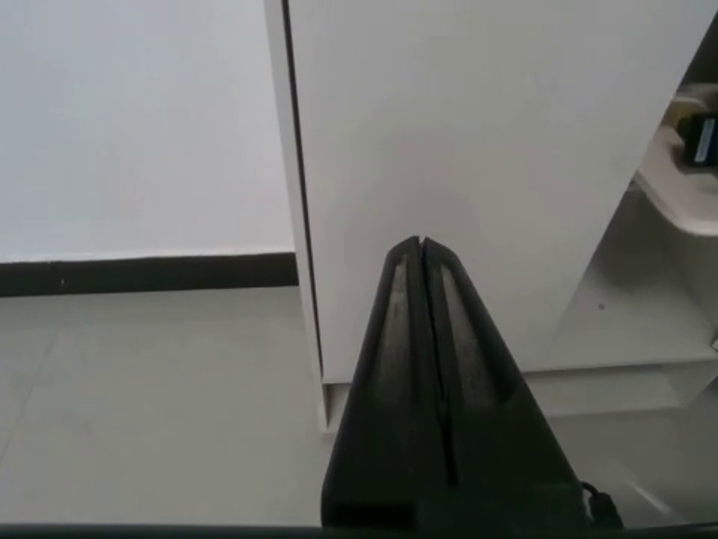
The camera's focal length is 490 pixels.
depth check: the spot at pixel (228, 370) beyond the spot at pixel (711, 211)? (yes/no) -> yes
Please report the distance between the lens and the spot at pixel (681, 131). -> Estimated at 35.6 cm.
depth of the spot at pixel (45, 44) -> Roughly 45.8 cm from the viewpoint.
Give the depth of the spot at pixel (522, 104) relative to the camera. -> Depth: 26.3 cm.
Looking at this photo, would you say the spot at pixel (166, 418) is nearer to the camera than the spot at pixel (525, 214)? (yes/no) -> no
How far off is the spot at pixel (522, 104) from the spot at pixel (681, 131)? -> About 18.0 cm apart.
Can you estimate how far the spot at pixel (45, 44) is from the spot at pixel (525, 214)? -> 45.5 cm or so.
